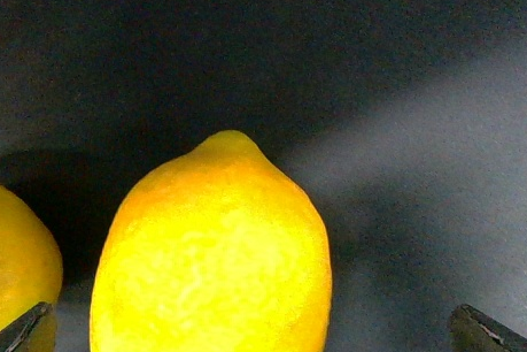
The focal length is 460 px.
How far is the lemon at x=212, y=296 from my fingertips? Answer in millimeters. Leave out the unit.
10
